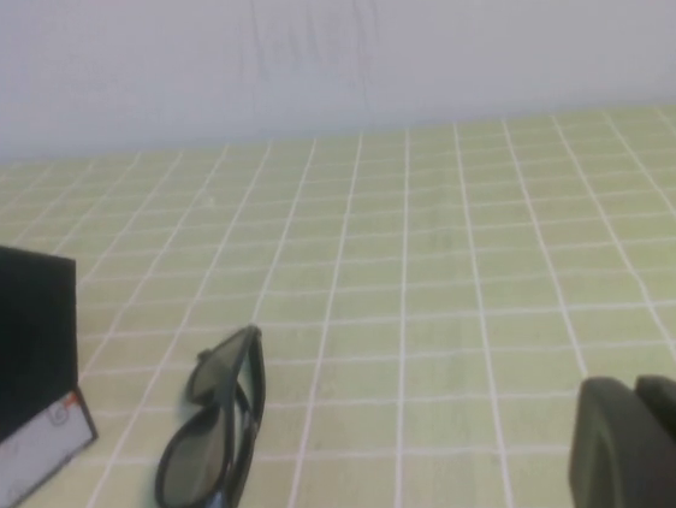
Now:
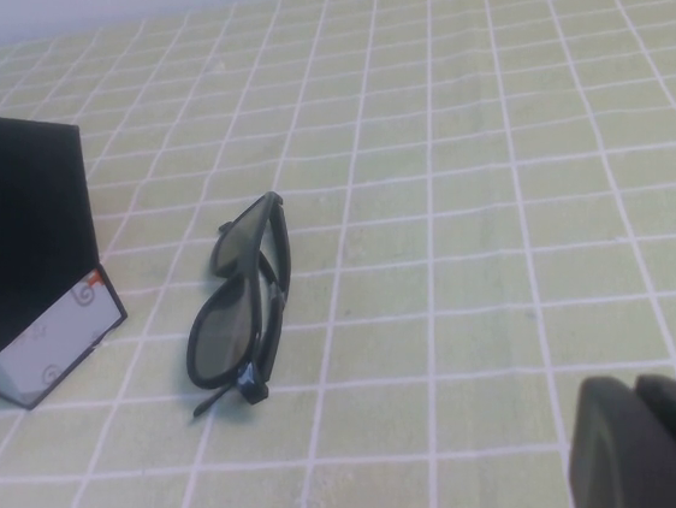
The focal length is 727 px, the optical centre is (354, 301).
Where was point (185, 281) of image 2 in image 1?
[160, 405]
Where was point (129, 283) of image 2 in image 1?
[103, 405]
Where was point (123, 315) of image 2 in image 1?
[94, 436]
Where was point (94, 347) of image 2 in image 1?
[62, 466]
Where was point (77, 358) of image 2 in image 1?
[44, 477]
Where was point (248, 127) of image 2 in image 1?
[232, 259]
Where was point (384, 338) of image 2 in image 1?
[352, 474]
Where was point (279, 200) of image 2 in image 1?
[258, 332]
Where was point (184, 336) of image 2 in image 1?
[154, 461]
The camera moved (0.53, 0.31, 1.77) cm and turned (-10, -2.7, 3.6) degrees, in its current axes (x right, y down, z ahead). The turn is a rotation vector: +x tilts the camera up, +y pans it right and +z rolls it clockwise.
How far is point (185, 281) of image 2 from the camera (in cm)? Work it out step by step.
Same point in image 1: (160, 405)
Lens distortion: small
With the camera's turn undone = (160, 405) rotated by (10, 2.7, -3.6) degrees = (201, 288)
Shift in x = 201 − 185 = 16 px
Pixels from centre = 201 − 354 = -153 px
Depth = (focal length × move right − pixels from centre × move ahead) / shift = (727 × 0.53 − (-153) × 1.77) / 16 = (385.31 − (-270.81)) / 16 = 656.12 / 16 = 41.0 cm
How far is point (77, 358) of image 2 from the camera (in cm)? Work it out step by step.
Same point in image 1: (44, 477)
Lens distortion: small
With the camera's turn undone = (44, 477) rotated by (10, 2.7, -3.6) degrees = (99, 362)
Shift in x = 99 − 77 = 22 px
Pixels from centre = 99 − 354 = -255 px
Depth = (focal length × move right − pixels from centre × move ahead) / shift = (727 × 0.53 − (-255) × 1.77) / 22 = (385.31 − (-451.35)) / 22 = 836.66 / 22 = 38.0 cm
